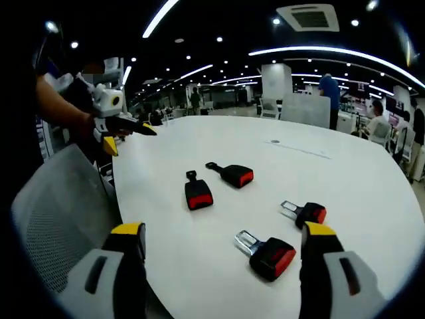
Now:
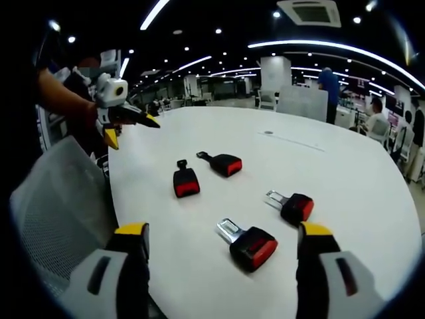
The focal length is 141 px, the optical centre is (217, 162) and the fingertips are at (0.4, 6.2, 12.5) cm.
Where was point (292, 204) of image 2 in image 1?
[306, 213]
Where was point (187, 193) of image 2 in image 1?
[200, 205]
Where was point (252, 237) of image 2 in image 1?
[272, 248]
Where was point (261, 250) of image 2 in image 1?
[281, 260]
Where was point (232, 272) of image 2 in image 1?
[250, 282]
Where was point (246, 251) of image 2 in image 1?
[266, 261]
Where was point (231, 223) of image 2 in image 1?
[248, 235]
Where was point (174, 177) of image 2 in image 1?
[186, 189]
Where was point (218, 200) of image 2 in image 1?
[232, 212]
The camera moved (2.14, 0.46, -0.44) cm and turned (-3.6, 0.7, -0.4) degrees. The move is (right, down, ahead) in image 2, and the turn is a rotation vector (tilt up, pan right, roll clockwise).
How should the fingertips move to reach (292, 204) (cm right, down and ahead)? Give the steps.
Same point in image 1: (306, 213)
Lens distortion: too large to triangulate
Estimated depth ≈ 18.7 cm
Right of the camera ≈ 11.6 cm
Down from the camera ≈ 6.4 cm
From the fingertips = (right, down, depth) - fingertips = (11.6, 6.4, 18.7) - (0.4, 6.2, 12.5) = (11.2, 0.2, 6.2) cm
Between the fingers? no
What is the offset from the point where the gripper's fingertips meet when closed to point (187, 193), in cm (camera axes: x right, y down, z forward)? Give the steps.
Same point in image 1: (200, 205)
Lens distortion: small
With the camera's turn undone = (200, 205) rotated by (3.6, -0.7, 0.4) degrees = (198, 195)
Parallax in x = 198 - 187 = 11 px
Pixels from centre = 198 - 217 = -19 px
Depth = (focal length × move right - pixels from centre × move ahead) / parallax = (141 × 2.14 - (-19) × (-0.44)) / 11 = (301.74 - 8.36) / 11 = 293.38 / 11 = 26.7 cm
Right of the camera = (x - centre x) × depth / focal length = (187 - 217) × 26.7 / 141 = -5.7 cm
Down from the camera = (y - centre y) × depth / focal length = (193 - 162) × 26.7 / 141 = 5.9 cm
From the fingertips = (right, down, depth) - fingertips = (-5.7, 5.9, 26.7) - (0.4, 6.2, 12.5) = (-6.1, -0.3, 14.2) cm
Between the fingers? no
